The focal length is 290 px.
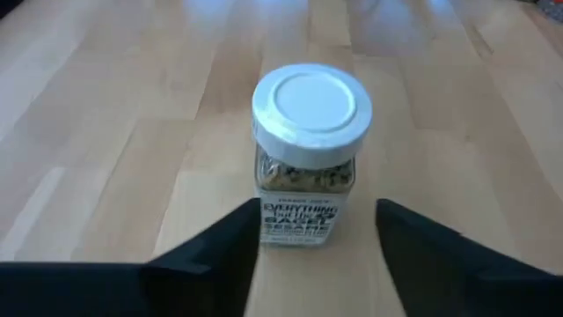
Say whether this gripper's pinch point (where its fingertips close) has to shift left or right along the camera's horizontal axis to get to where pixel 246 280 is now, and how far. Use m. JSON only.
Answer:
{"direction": "left", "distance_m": 0.021}

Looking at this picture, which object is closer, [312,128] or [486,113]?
[312,128]

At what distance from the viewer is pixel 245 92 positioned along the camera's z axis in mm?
261

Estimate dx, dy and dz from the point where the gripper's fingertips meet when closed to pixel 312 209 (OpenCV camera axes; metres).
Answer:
(0.003, 0.003, 0.022)

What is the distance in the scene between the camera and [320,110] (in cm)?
10.4

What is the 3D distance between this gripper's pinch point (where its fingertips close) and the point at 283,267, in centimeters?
8.0

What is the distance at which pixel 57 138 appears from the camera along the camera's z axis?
0.725ft

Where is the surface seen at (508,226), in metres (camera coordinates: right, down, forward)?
(0.156, 0.045, 0.196)

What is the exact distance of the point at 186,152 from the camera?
0.219 m

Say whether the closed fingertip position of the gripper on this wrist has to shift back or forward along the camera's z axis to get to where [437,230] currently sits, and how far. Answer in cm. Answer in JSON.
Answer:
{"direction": "back", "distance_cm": 3.3}

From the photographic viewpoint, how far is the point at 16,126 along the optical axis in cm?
22.6

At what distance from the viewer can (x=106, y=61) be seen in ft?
0.911

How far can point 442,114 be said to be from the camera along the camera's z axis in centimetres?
25.7

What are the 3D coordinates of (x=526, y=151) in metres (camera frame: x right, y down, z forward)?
(0.203, -0.008, 0.236)

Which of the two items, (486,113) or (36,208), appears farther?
(486,113)

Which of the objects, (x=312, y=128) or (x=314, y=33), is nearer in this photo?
(x=312, y=128)

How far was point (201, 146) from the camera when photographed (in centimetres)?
22.3

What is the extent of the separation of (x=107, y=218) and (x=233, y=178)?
3.39 inches

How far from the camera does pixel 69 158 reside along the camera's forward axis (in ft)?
0.692

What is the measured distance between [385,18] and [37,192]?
1.262ft

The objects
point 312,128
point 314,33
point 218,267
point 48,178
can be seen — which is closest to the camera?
point 218,267

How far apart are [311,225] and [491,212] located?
144 mm

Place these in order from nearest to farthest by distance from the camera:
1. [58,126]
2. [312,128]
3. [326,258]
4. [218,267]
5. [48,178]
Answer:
[218,267] → [312,128] → [326,258] → [48,178] → [58,126]

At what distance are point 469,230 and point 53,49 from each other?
403mm

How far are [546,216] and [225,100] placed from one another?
0.263 m

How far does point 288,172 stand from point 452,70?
0.272 m

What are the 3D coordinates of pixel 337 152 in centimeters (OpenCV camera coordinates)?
(1.9, -0.3, 10.0)
